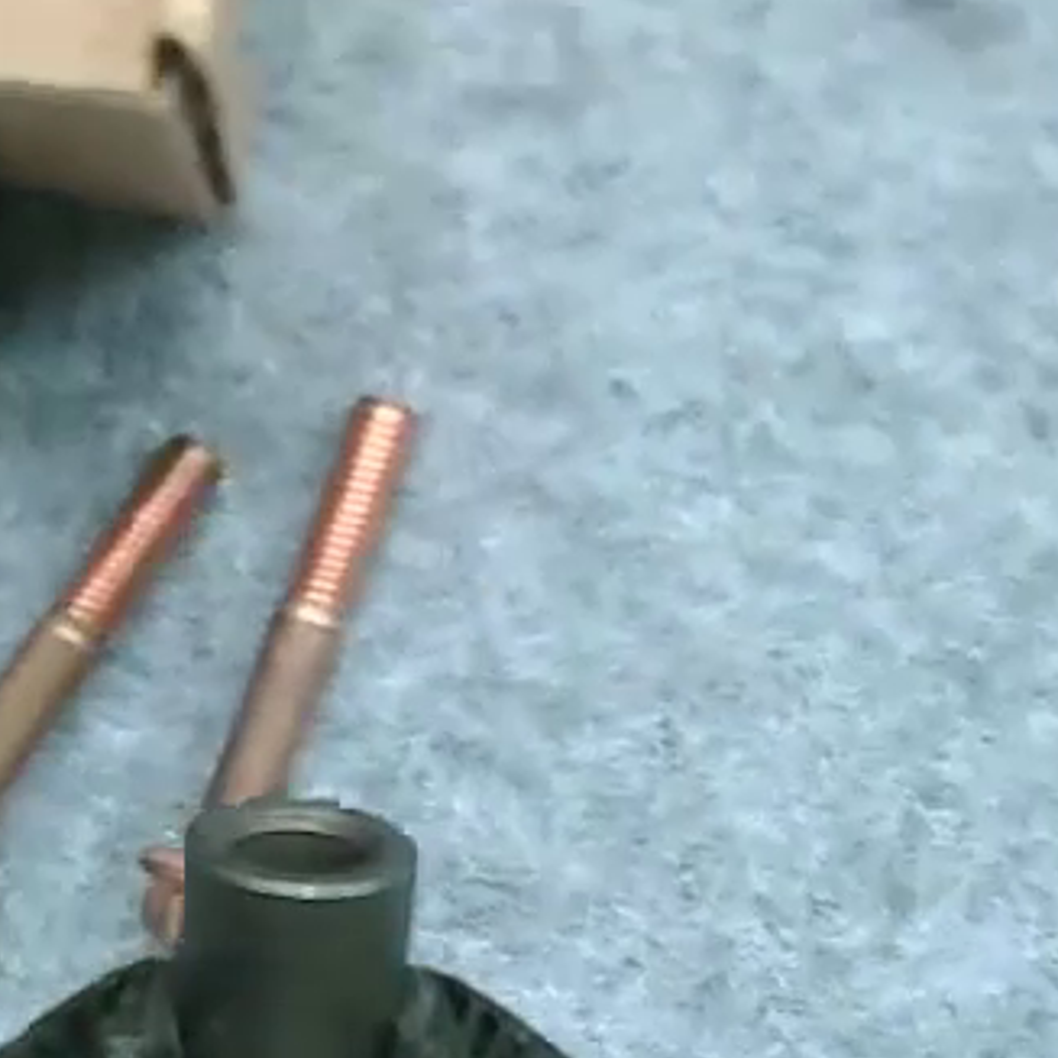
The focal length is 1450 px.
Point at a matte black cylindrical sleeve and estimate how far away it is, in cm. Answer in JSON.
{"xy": [292, 959], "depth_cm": 11.0}
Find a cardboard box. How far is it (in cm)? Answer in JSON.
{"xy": [127, 108], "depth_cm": 13.8}
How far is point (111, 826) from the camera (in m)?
0.20
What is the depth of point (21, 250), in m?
0.19
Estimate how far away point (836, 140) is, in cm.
19.0
